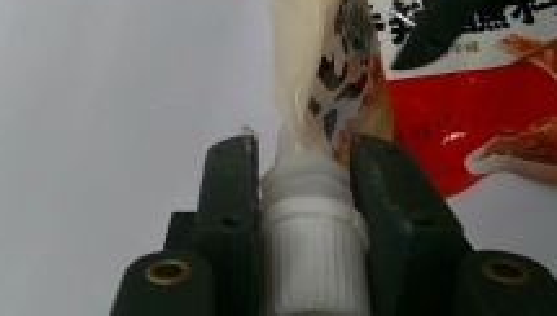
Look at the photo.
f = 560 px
excess range of point <63, 79> relative to point <459, 94> = 6 cm.
excess range of point <47, 213> relative to point <527, 275> = 23 cm.
point <68, 190> camera range = 31 cm.
range point <68, 190> to point <459, 94> = 21 cm.
range point <19, 314> to point <63, 79> = 13 cm.
point <19, 314> camera distance = 30 cm.
point <47, 270> depth value = 30 cm.
